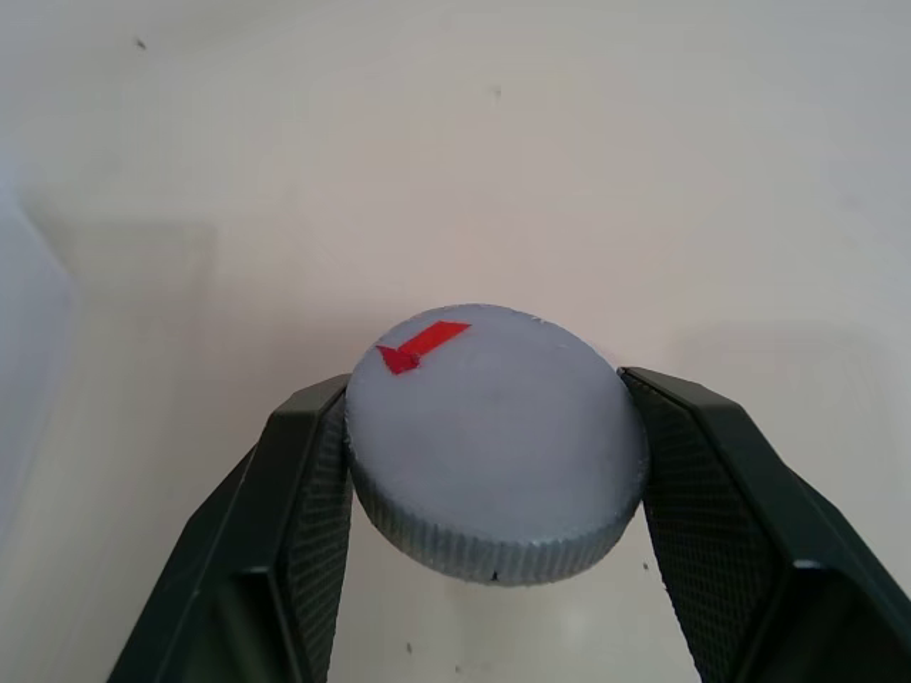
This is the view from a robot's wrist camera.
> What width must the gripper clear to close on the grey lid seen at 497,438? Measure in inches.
1.8 in
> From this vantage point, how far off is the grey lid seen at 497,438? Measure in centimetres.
8.2 cm
